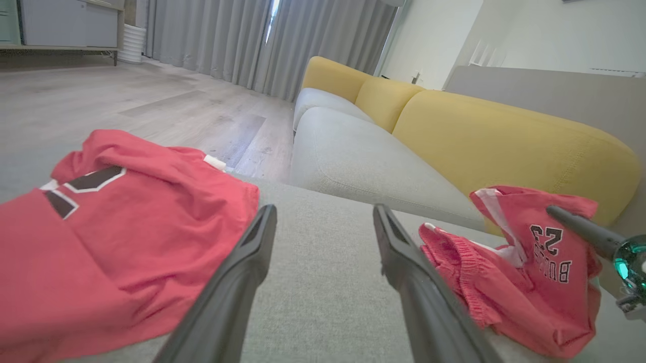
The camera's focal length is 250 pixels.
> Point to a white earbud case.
No white earbud case in this image
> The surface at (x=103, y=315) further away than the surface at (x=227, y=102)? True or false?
False
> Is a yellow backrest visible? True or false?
True
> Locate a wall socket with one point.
No wall socket in view
